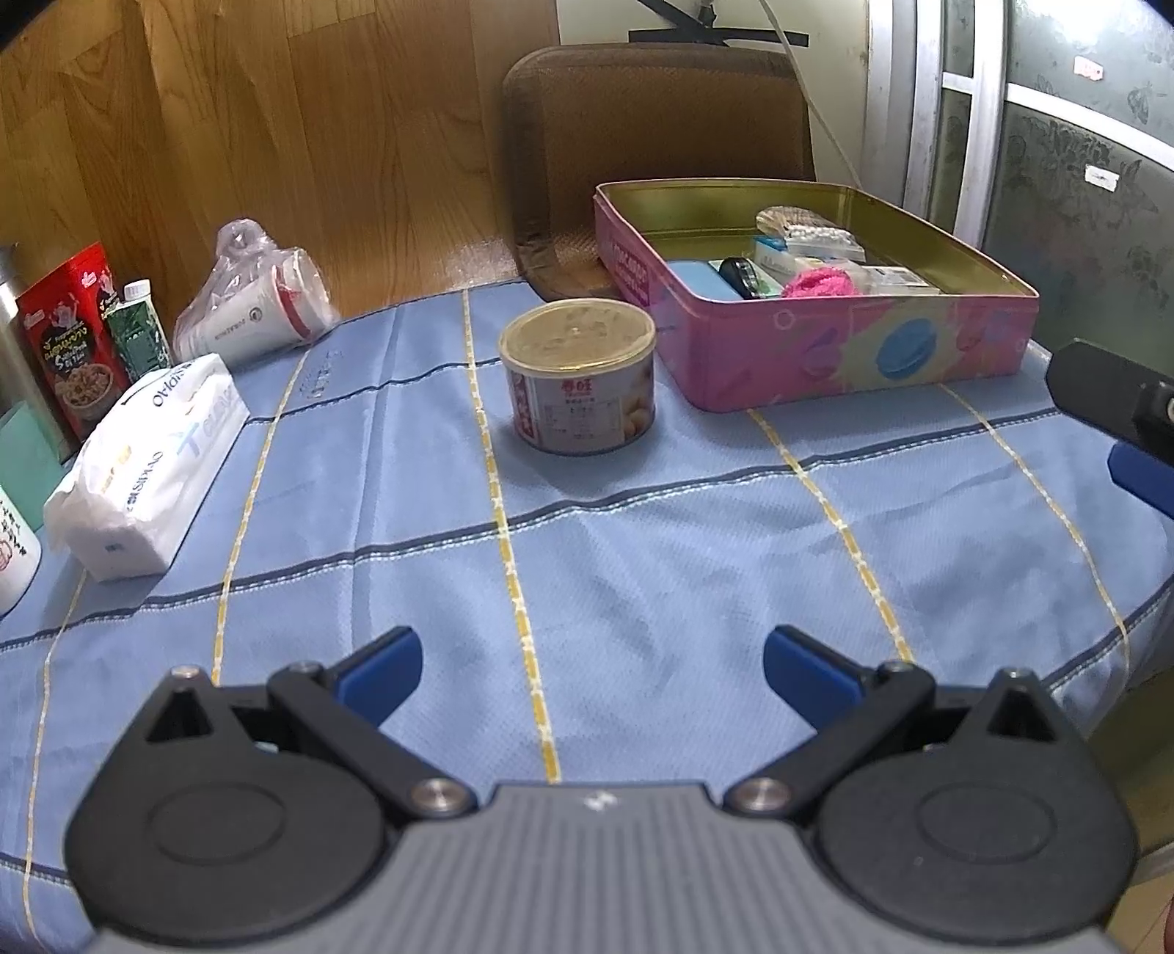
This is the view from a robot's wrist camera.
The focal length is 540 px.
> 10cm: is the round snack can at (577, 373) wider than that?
No
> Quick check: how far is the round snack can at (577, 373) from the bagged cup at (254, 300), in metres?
0.351m
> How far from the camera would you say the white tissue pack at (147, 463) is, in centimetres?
23.7cm
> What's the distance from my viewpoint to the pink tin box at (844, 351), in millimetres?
285mm
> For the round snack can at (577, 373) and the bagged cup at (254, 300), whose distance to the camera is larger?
The bagged cup
